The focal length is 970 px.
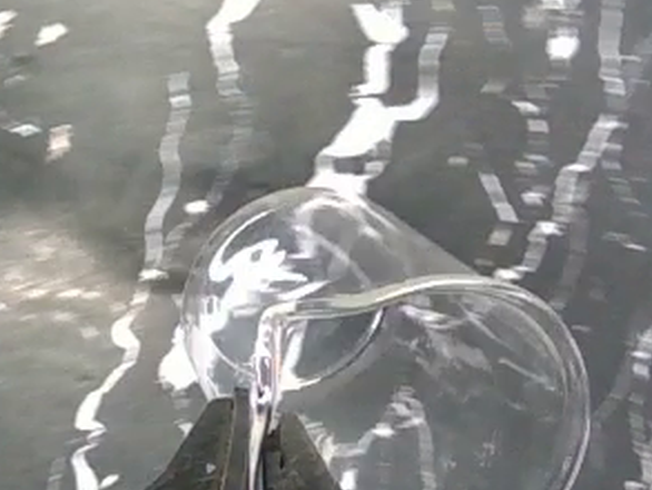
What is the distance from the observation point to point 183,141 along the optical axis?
0.230 m

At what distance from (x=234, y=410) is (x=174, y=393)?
0.393 ft

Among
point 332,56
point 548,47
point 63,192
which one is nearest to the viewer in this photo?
point 63,192

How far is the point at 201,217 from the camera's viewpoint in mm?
237

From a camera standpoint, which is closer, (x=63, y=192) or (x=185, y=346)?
(x=63, y=192)

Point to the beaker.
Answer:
(435, 397)

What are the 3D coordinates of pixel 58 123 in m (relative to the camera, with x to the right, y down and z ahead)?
(-0.060, -0.027, 0.215)

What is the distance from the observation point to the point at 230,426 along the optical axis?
0.124 m

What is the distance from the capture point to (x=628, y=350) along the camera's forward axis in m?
0.317

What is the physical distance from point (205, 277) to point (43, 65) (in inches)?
2.59

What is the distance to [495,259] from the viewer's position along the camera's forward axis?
0.282 meters

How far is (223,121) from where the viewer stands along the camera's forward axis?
0.765 feet

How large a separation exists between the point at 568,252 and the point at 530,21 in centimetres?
7.1

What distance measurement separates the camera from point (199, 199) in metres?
0.236

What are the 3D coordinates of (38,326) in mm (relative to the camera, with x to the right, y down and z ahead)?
(-69, 20, 226)

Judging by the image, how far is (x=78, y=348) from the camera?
9.15 inches

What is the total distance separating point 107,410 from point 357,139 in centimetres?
9.4

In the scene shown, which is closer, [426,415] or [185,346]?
[185,346]
